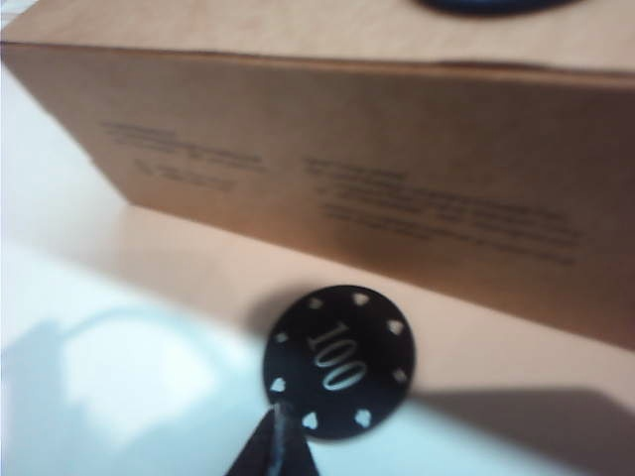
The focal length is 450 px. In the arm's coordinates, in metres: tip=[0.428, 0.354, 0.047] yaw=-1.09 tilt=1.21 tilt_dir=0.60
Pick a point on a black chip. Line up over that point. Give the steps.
Black chip: pixel (340, 347)
Spot straight below the gripper: (297, 425)
Offset right in the picture ≈ 0.010 m
Offset up in the picture ≈ 0.017 m
Picture right, in the arm's axes = (cos(yaw), sin(yaw)) = (cos(-1.09), sin(-1.09)) = (0.462, -0.887)
Picture up, in the arm's axes = (-sin(yaw), cos(yaw)) = (0.887, 0.462)
Move = offset right · picture right + offset up · picture up = 0.010 · (0.462, -0.887) + 0.017 · (0.887, 0.462) = (0.020, -0.001) m
New position = tip + move = (0.428, 0.354) + (0.020, -0.001) = (0.448, 0.353) m
Distance to move = √(0.020² + (-0.001)²) = 0.02002 m
Lined up before the move (within 0.02 m)? 0.02002 ≥ 0.02, so no
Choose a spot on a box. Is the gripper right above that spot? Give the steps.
Box: pixel (448, 154)
Spot straight below the gripper: (297, 425)
Offset right in the picture ≈ 0.041 m
Offset up in the picture ≈ 0.031 m
Picture right, in the arm's axes = (cos(yaw), sin(yaw)) = (cos(-1.09), sin(-1.09)) = (0.462, -0.887)
Picture up, in the arm's axes = (-sin(yaw), cos(yaw)) = (0.887, 0.462)
Move = offset right · picture right + offset up · picture up = 0.041 · (0.462, -0.887) + 0.031 · (0.887, 0.462) = (0.046, -0.022) m
New position = tip + move = (0.428, 0.354) + (0.046, -0.022) = (0.474, 0.332) m
Distance to move = √(0.046² + (-0.022)²) = 0.051 m
Lined up (within 0.02 m)? 0.051 ≥ 0.02, so no
